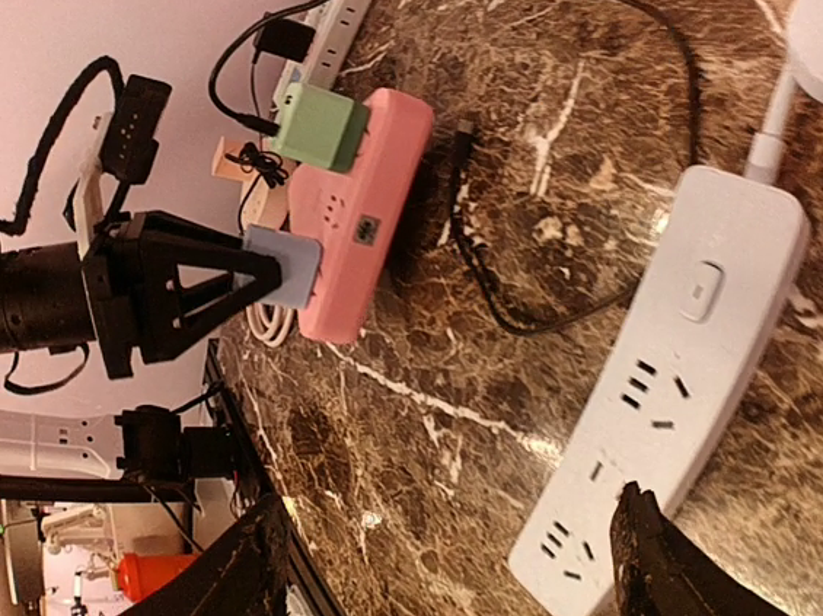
1. The white power strip at pixel 710,300: move left or right to align with the gripper?
[1] right
[2] left
2
2. For reaching the white power strip at pixel 710,300, does the socket strip at pixel 337,21 go up or down in the picture?
[1] down
[2] up
1
3. Would carrying the white power strip at pixel 710,300 to the socket strip at pixel 337,21 move it farther from the camera or closer to the camera?
[1] closer
[2] farther
2
4. Which sideways move, left or right, lines the gripper up with the socket strip at pixel 337,21?
[1] left
[2] right
1
